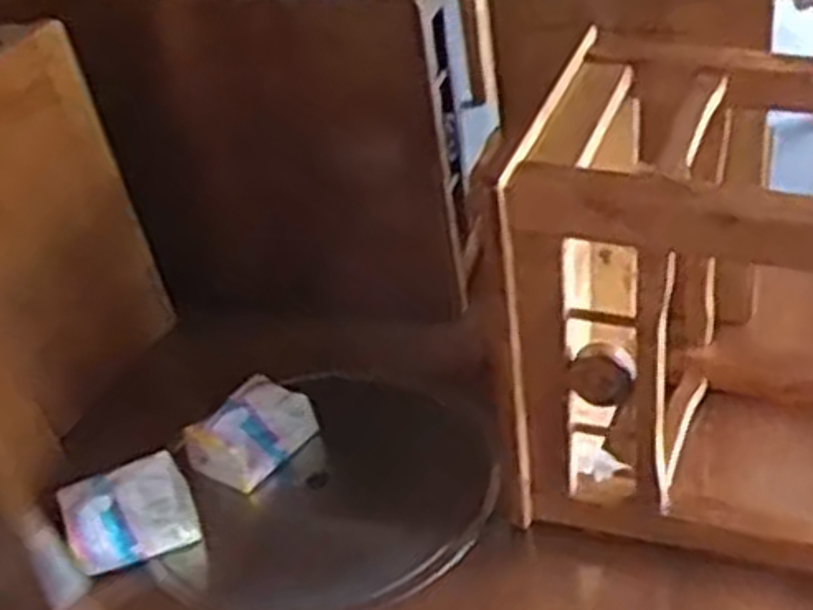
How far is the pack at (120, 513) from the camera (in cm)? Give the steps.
Edges: (65, 538), (191, 492)
Actual size ~ 13.2 cm
Size in pixels = sqrt((191 - 65)**2 + (538 - 492)**2) = 134 px
Focal length ~ 1110 px
Distance from the camera = focal length * actual size / size in pixels = 1110 * 13.2 / 134 = 109.3 cm
